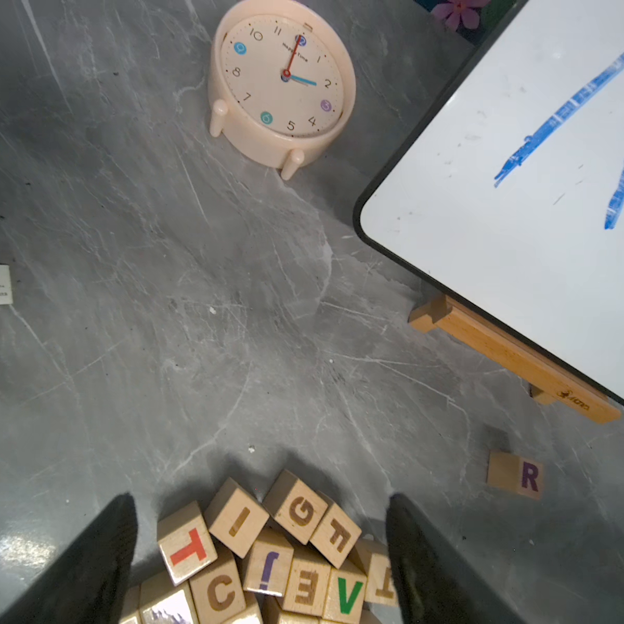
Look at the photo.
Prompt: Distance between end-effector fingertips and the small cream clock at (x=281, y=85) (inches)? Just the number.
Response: 11.6

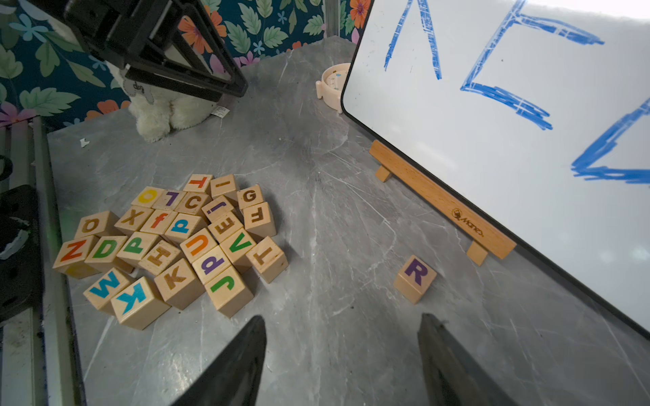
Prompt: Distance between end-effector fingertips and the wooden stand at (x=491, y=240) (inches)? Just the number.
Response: 7.8

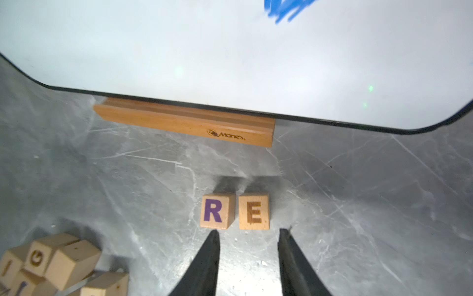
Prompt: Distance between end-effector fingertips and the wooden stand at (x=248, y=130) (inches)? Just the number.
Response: 3.1

